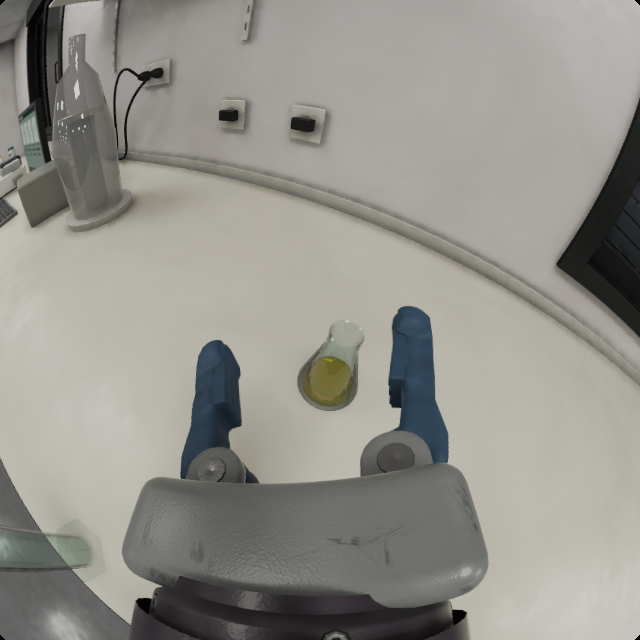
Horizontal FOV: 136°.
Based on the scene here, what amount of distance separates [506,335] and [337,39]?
679mm

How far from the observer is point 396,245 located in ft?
1.798

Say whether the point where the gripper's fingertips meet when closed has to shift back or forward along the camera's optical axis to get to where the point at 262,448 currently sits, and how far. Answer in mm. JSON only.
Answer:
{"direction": "forward", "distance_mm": 129}

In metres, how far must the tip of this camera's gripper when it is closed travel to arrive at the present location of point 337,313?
0.270

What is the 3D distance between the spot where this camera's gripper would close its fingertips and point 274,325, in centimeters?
24.2

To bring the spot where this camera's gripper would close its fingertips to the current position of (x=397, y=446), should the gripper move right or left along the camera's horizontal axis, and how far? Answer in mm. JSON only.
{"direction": "right", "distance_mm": 23}

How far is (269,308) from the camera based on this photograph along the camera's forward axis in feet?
1.234

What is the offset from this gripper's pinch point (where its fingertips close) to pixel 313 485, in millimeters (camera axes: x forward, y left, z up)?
(-79, -3, -21)

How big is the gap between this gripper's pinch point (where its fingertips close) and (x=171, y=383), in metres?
0.238

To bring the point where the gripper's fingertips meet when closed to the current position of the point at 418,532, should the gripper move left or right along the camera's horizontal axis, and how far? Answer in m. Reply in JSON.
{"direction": "right", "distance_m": 0.019}

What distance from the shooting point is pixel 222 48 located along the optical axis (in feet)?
1.318

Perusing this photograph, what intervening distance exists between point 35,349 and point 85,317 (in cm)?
10.8

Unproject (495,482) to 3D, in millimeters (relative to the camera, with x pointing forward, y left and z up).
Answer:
(247, -221, -205)

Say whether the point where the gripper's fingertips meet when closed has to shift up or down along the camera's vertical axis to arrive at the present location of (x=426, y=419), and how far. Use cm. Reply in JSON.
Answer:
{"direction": "down", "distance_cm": 1.7}

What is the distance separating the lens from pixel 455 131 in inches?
15.12

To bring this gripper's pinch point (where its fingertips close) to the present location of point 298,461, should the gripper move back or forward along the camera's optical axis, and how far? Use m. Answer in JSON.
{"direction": "forward", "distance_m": 0.126}

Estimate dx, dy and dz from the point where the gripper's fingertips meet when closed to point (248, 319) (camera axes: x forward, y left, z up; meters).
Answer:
(0.235, 0.093, 0.011)

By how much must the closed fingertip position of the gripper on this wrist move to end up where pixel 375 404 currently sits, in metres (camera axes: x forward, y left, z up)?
(0.182, -0.070, -0.090)

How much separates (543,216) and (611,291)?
10.63 inches

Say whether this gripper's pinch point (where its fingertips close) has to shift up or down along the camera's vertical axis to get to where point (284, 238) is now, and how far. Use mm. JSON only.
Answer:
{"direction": "up", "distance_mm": 166}
